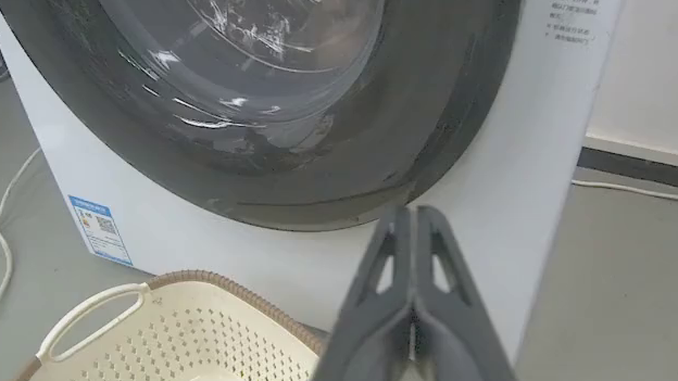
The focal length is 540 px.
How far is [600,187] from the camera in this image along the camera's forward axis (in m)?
0.92

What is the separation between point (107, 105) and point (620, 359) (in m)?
0.67

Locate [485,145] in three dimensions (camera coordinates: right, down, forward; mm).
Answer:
(117, -36, 415)

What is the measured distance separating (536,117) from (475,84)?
79 millimetres

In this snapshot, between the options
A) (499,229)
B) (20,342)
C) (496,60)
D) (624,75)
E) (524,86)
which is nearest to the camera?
(496,60)

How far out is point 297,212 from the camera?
19.18 inches

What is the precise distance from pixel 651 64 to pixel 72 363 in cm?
88.8

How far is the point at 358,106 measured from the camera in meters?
0.40

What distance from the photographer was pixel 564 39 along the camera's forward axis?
1.120 ft

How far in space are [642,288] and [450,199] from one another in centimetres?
46.1

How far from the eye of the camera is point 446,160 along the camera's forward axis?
38.2cm

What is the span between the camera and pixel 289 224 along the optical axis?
50.5 centimetres

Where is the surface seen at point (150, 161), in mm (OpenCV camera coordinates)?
(-184, -29, 545)

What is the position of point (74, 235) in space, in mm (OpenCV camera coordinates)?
(-416, 71, 885)

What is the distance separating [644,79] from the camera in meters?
0.82

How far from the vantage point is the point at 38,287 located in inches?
31.40

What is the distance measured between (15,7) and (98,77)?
93 millimetres

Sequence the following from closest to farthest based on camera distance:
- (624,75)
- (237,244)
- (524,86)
1. (524,86)
2. (237,244)
3. (624,75)

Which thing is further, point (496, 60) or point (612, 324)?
point (612, 324)

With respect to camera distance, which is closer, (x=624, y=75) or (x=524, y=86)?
(x=524, y=86)

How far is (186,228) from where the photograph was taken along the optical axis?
2.169 feet

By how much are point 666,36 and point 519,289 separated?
1.811 feet

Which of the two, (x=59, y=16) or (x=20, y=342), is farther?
(x=20, y=342)
